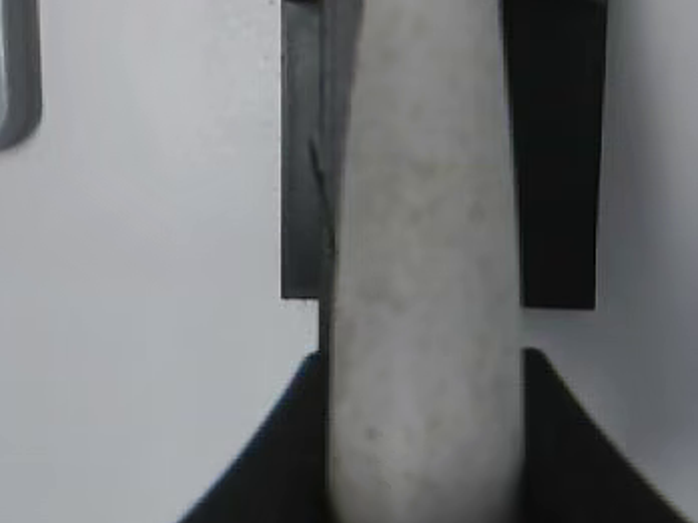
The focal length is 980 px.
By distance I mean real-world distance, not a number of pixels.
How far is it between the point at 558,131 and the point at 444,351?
0.510 ft

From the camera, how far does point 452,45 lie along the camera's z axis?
0.323 feet

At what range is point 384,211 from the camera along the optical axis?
0.094m

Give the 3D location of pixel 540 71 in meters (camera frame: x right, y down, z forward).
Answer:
(0.046, -0.046, 0.231)

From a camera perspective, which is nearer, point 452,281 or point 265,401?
point 452,281

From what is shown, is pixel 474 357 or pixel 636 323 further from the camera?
pixel 636 323

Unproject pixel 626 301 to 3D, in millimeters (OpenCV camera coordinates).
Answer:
(70, 10, 245)

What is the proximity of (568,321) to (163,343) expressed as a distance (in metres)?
0.105

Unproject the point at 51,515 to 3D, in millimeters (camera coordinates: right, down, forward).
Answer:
(-79, 68, 276)

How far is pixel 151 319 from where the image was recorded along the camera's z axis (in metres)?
0.262

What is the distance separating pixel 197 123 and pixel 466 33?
0.161m

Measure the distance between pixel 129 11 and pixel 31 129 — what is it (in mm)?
39

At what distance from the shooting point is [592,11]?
22.6 centimetres

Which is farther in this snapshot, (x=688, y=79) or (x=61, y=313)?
(x=61, y=313)

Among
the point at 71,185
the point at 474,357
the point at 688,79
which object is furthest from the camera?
the point at 71,185

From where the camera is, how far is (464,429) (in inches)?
3.47

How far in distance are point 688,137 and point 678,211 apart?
19mm

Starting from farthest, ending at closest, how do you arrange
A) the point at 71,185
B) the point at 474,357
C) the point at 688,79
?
the point at 71,185 > the point at 688,79 > the point at 474,357

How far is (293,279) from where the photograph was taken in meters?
0.252

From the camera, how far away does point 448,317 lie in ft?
0.297

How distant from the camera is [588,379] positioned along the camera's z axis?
25.0cm

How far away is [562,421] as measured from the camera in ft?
0.321
